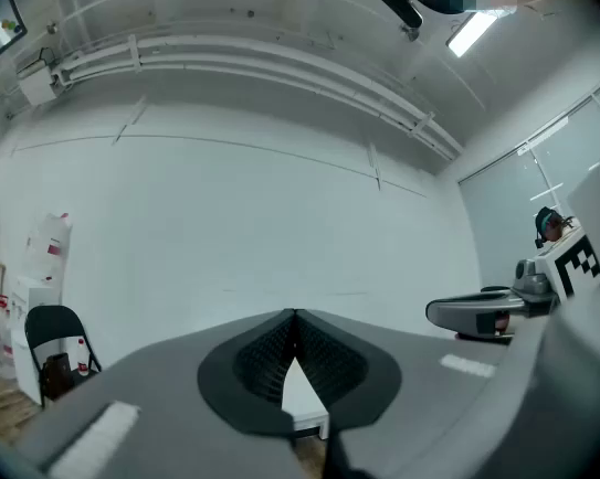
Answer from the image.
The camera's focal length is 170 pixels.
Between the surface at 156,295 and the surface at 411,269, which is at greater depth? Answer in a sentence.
The surface at 411,269 is deeper.
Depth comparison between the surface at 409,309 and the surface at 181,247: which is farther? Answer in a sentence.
The surface at 409,309 sits farther back.
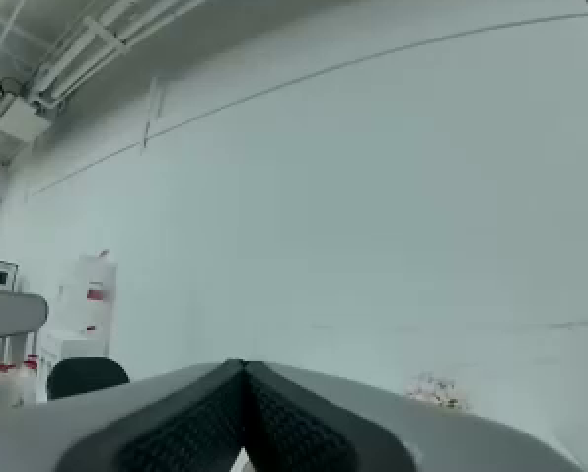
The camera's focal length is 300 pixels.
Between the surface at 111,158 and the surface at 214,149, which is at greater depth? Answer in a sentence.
The surface at 111,158 is deeper.
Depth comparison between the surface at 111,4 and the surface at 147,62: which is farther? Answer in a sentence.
The surface at 147,62 sits farther back.
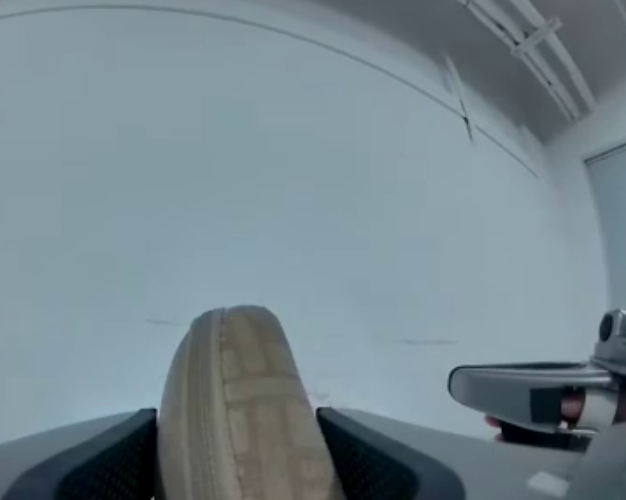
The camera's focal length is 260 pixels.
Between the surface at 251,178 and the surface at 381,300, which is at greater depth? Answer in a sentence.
The surface at 381,300 is deeper.
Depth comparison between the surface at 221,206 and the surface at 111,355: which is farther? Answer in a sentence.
The surface at 221,206 sits farther back.
